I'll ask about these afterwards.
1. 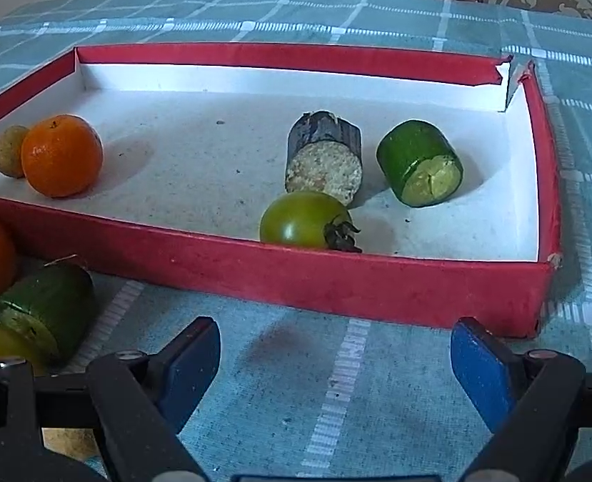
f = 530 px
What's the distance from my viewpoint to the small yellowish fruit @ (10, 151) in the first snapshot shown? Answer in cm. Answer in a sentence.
The small yellowish fruit @ (10, 151) in the first snapshot shown has a depth from the camera of 25.7 centimetres.
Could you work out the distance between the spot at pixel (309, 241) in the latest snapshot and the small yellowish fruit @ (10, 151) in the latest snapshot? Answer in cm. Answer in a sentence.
Measured in 3D, the distance from the spot at pixel (309, 241) in the latest snapshot to the small yellowish fruit @ (10, 151) in the latest snapshot is 18.3 centimetres.
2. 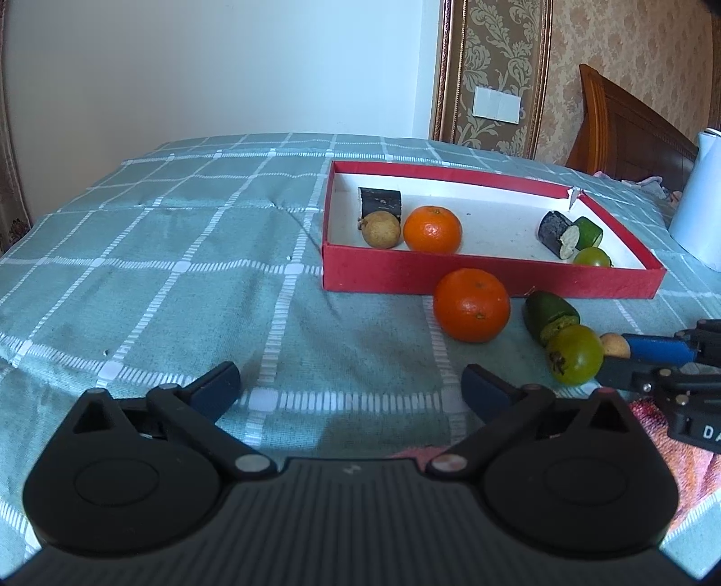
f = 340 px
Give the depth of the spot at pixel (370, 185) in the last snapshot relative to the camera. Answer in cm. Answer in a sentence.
The camera sees the spot at pixel (370, 185) in the last snapshot at a depth of 34.7 centimetres.
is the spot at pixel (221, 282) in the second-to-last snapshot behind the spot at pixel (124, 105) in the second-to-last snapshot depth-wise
No.
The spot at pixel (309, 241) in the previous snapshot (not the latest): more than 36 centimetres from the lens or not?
No.
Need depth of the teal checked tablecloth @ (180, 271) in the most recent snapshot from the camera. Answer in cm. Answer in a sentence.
In camera coordinates, the teal checked tablecloth @ (180, 271) in the most recent snapshot has a depth of 22.1 centimetres.
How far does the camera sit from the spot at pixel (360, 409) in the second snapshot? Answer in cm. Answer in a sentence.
The distance from the camera to the spot at pixel (360, 409) in the second snapshot is 14.2 centimetres.
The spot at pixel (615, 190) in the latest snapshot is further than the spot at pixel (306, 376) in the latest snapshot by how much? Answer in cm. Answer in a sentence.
Depth-wise, the spot at pixel (615, 190) in the latest snapshot exceeds the spot at pixel (306, 376) in the latest snapshot by 40.5 centimetres.
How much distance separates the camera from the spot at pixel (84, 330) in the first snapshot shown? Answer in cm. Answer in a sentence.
The distance between the lens and the spot at pixel (84, 330) in the first snapshot shown is 18.2 centimetres.
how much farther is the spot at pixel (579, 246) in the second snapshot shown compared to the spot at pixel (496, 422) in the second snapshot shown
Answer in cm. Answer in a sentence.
The spot at pixel (579, 246) in the second snapshot shown is farther from the camera than the spot at pixel (496, 422) in the second snapshot shown by 20.3 centimetres.
